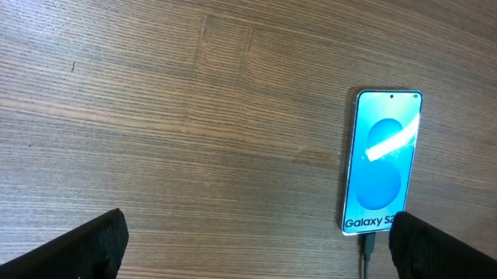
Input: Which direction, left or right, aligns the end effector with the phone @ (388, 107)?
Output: right
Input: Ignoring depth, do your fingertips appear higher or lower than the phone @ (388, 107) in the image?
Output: lower
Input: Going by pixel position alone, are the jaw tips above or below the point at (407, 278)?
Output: above
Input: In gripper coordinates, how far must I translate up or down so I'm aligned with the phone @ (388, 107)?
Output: 21 mm down
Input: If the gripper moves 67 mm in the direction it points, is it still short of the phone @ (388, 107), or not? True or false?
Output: true
